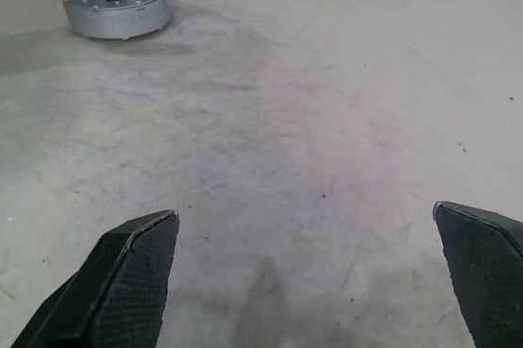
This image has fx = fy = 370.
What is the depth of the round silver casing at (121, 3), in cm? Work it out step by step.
True span ≈ 8.5 cm
Opposite edges: (63, 3), (168, 3)
Apparent span = 168 - 63 = 105 px
Depth = focal length * true span / apparent span = 370 * 8.5 / 105 = 30.0 cm
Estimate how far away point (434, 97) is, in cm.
25.6
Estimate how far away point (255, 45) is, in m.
0.315
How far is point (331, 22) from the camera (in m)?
0.349
